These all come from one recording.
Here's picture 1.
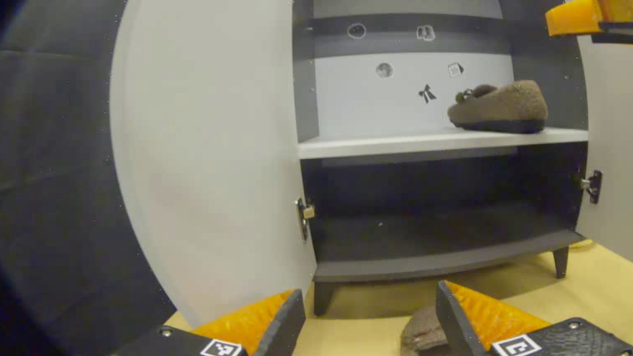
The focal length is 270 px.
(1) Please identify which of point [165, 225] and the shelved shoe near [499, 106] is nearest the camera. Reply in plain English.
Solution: Point [165, 225], by the look of it.
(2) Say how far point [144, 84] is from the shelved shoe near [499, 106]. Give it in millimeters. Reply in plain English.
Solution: Around 433 mm, point to point.
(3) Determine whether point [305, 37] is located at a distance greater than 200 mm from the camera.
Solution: yes
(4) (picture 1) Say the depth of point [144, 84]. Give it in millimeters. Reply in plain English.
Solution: It's roughly 107 mm from the lens.
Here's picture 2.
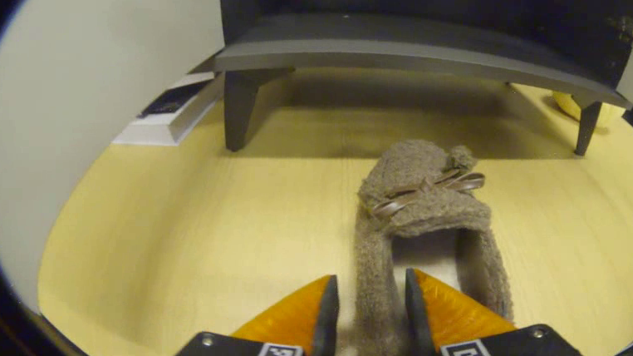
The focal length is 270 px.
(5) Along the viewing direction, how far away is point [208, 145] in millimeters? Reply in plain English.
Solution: Roughly 300 mm.
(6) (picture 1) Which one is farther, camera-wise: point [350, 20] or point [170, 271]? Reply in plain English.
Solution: Point [350, 20] is farther.
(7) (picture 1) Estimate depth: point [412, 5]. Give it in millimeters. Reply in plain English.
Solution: About 515 mm from the camera.
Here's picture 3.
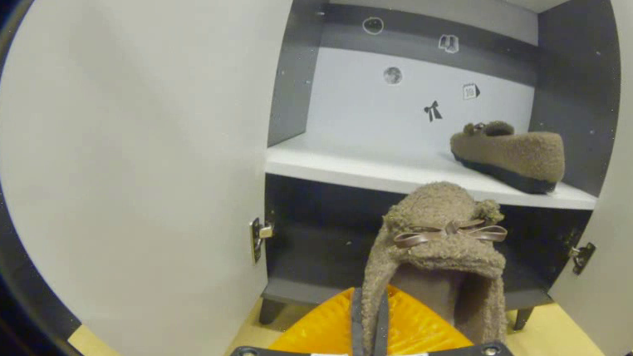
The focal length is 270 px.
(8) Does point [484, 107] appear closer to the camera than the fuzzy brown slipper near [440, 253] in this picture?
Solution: no
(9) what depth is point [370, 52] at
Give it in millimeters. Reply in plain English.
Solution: Looks like 501 mm.
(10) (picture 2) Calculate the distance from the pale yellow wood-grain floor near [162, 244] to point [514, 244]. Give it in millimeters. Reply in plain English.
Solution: approx 310 mm
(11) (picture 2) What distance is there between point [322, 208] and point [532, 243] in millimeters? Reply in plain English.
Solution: ~192 mm
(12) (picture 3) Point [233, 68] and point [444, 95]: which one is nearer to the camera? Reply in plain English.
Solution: Looks like point [233, 68].
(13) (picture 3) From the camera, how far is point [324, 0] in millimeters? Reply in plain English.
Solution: About 427 mm from the camera.
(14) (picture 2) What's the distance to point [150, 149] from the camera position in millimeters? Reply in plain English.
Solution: Looks like 304 mm.
